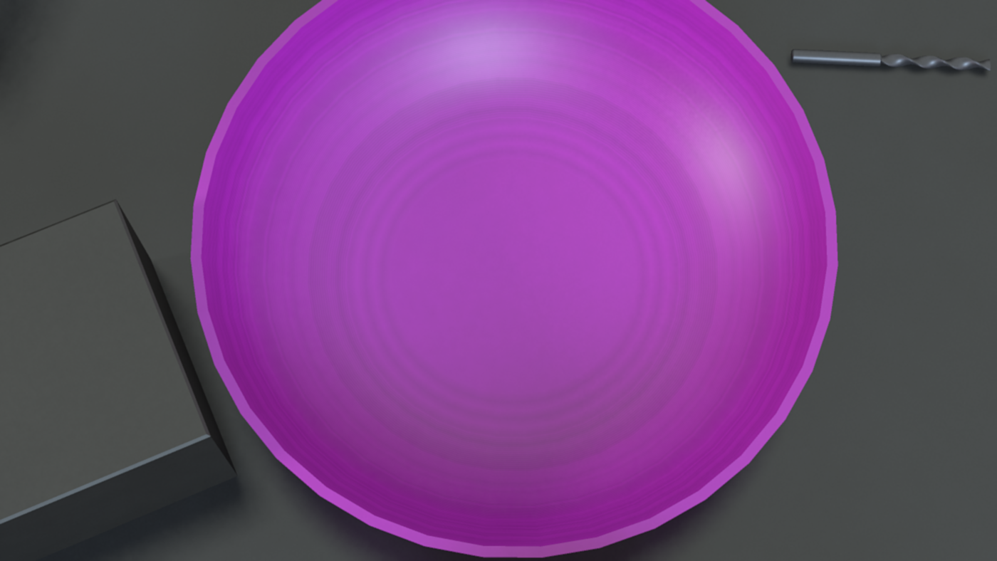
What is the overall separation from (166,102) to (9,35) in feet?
0.18

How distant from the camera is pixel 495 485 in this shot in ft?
1.88

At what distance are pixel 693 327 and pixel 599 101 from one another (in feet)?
0.25

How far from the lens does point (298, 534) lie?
58.4 centimetres

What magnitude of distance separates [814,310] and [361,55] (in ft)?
0.52

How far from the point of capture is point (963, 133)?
62.0 centimetres

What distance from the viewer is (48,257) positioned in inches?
21.40

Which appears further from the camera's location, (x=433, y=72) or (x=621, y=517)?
(x=433, y=72)

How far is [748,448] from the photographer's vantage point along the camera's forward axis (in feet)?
1.79

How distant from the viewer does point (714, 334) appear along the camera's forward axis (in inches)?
23.20

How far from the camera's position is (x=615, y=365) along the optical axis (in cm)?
59.4

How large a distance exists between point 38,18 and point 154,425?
167 mm

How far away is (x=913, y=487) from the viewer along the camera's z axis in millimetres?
589

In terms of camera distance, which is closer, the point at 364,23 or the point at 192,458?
the point at 192,458

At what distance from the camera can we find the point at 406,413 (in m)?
0.59

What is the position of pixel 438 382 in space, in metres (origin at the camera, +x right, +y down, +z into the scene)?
(-0.018, 0.031, 0.593)

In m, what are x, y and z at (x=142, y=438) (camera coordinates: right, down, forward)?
(-0.096, 0.043, 0.530)

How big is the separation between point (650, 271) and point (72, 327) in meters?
0.18

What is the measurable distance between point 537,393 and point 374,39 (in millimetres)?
119

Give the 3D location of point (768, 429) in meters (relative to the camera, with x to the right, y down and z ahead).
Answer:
(0.075, 0.042, 0.548)
